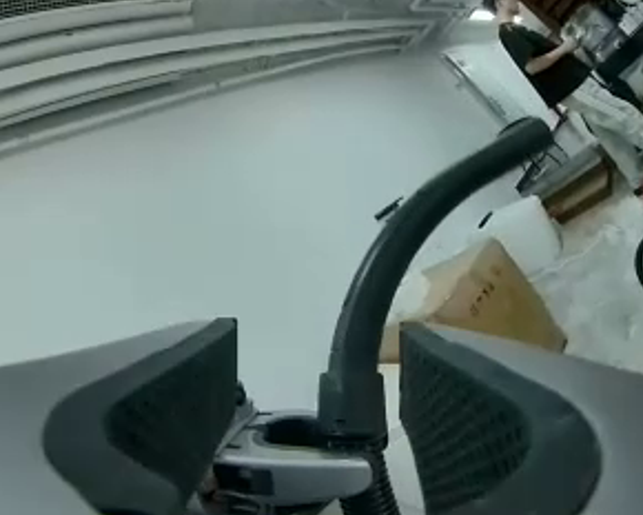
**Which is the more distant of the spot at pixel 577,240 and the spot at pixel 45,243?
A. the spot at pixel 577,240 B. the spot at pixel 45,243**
A

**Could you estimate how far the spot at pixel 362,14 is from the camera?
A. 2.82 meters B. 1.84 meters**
A

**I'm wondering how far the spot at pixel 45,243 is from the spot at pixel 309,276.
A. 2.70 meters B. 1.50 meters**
B

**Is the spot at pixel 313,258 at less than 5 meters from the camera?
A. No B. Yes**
B

